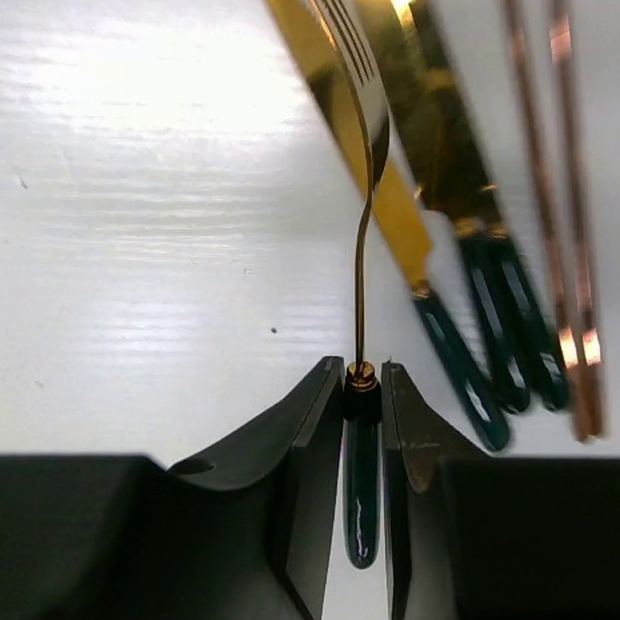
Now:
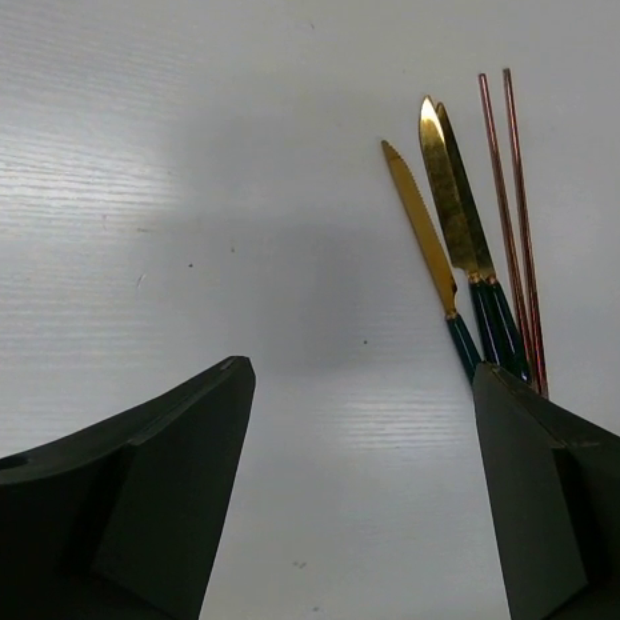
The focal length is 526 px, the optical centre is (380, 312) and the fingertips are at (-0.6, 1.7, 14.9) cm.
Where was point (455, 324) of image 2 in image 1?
[428, 309]
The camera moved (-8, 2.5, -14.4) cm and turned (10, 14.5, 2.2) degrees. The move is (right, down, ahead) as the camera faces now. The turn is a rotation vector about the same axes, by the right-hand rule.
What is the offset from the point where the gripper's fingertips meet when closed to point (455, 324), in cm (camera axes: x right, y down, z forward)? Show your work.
Match in image 1: (428, 309)
Lens distortion: small
Without the rotation = (428, 309) rotated by (-10, -14.5, -2.2) degrees = (295, 403)
Disparity in x = 295 − 455 = -160 px
Pixels from centre = 295 − 380 = -85 px
Depth = (focal length × move right − pixels from centre × move ahead) ÷ disparity = (526 × (-8) − (-85) × (-14.4)) ÷ (-160) = (-4208 − 1224) ÷ (-160) = -5432 ÷ (-160) = 34.0 cm
Right of the camera = (x − centre x) × depth ÷ focal length = (455 − 380) × 34.0 ÷ 526 = 4.8 cm
Down from the camera = (y − centre y) × depth ÷ focal length = (324 − 312) × 34.0 ÷ 526 = 0.8 cm
Offset = (right, down, depth) − fingertips = (4.8, 0.8, 34.0) − (-0.6, 1.7, 14.9) = (5.4, -0.9, 19.1) cm
Between the fingers? no
